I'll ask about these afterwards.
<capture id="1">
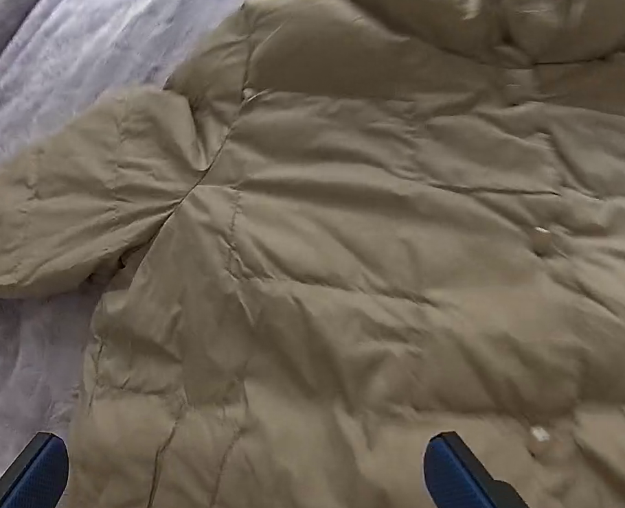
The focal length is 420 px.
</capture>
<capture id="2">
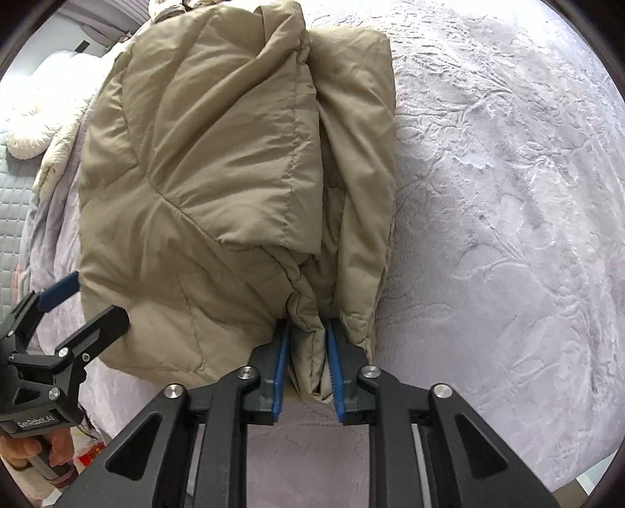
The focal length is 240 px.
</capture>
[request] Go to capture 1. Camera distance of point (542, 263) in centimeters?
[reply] About 21.5 centimetres.
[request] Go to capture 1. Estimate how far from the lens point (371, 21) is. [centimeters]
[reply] Approximately 28.4 centimetres.
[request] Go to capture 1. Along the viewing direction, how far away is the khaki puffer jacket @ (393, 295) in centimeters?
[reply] I'd estimate 22.5 centimetres.
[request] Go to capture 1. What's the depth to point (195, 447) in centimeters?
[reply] The depth is 22.0 centimetres.
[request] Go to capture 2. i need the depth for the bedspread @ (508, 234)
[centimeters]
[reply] Maybe 12.2 centimetres.
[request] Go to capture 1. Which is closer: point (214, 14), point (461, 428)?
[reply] Looks like point (461, 428).
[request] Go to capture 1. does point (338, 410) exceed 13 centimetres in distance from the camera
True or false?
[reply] True
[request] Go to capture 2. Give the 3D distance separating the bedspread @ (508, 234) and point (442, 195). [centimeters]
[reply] Approximately 5.6 centimetres.
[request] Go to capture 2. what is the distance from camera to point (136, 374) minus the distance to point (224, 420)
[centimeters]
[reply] Point (136, 374) sits 7.1 centimetres further back.
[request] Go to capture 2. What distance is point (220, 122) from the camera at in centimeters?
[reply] About 11.0 centimetres from the camera.
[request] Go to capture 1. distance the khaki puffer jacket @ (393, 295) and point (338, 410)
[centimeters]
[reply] 6.7 centimetres or so.
